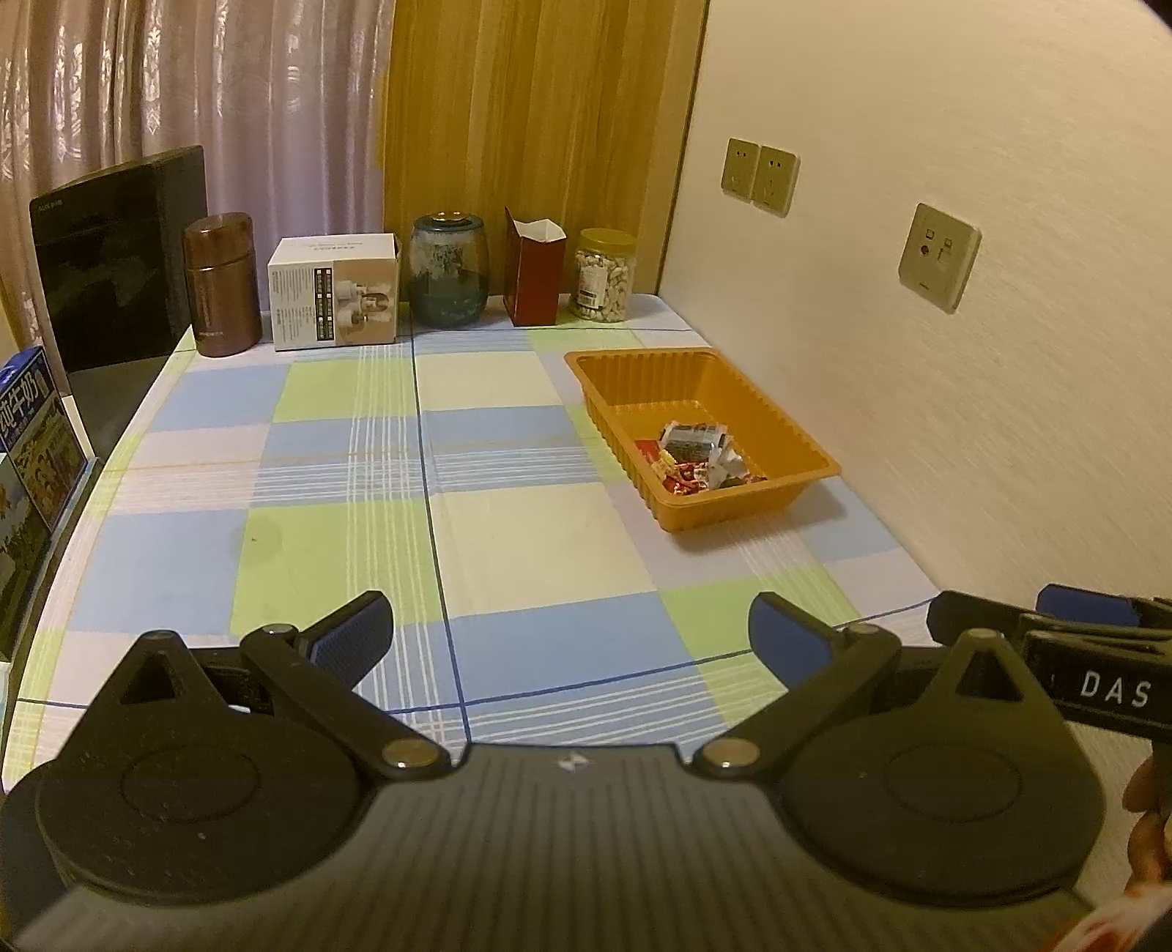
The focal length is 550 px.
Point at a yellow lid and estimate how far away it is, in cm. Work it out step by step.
Position in the image: (616, 242)
Edge pixels: (579, 237), (636, 245)
Size in the image = √((636 − 579)² + (245 − 237)²) = 58 px
Physical size ≈ 8.9 cm
Depth = focal length × physical size / size in the image = 550 × 8.9 / 58 = 84.4 cm
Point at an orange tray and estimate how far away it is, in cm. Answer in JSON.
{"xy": [636, 391], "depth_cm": 66.9}
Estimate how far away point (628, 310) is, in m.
0.92
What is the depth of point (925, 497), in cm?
48.1
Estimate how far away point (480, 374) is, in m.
0.70
